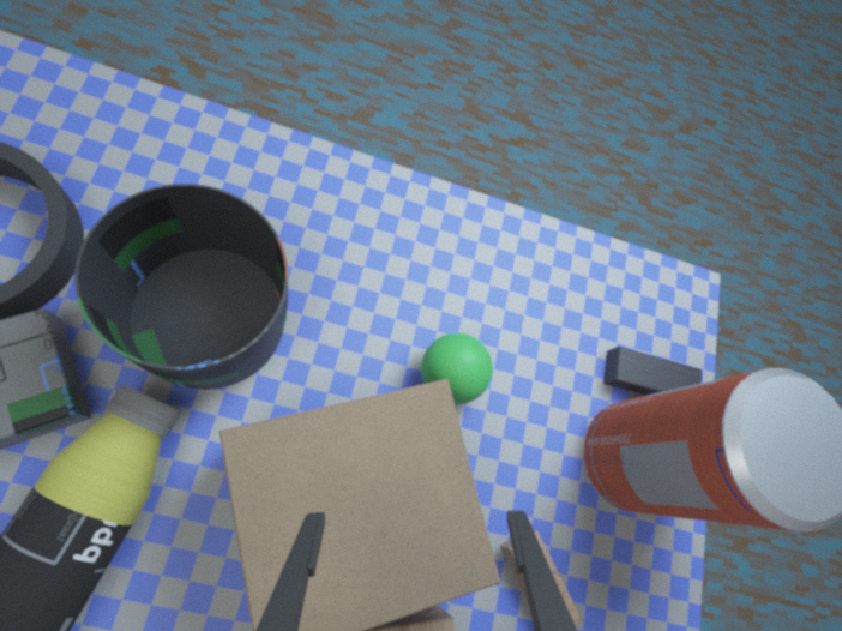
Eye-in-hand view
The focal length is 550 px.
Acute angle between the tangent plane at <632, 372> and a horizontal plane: 0 deg
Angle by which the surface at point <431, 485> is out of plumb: 90 deg
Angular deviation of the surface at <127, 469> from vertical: 49 deg
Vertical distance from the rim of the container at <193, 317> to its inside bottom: 7 centimetres
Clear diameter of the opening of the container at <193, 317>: 8 centimetres
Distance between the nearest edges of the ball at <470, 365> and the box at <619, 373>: 8 centimetres
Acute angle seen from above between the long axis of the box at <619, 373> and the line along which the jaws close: 12 deg
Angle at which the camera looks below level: 69 deg
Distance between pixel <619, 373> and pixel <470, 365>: 10 centimetres
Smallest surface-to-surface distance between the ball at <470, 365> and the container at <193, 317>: 8 centimetres
